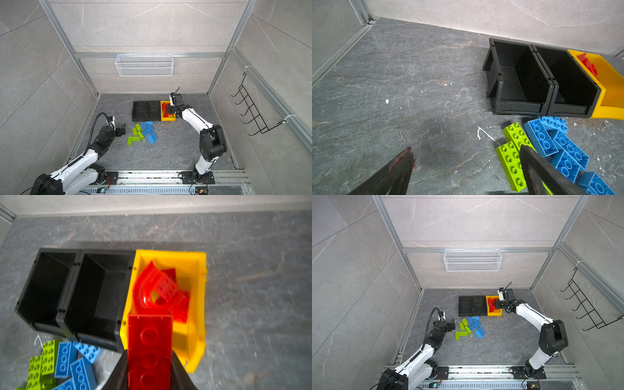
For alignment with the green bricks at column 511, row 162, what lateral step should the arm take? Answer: The left/right displacement of the green bricks at column 511, row 162 relative to the tool tip is 7.7 centimeters to the right.
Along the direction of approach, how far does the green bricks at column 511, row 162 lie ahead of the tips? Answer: The fingertips would come level with the green bricks at column 511, row 162 after a forward move of 5.7 centimeters.
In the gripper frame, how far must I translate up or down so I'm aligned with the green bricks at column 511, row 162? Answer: According to the wrist camera, the green bricks at column 511, row 162 sit relative to the claw's center line at 9.7 centimeters down.
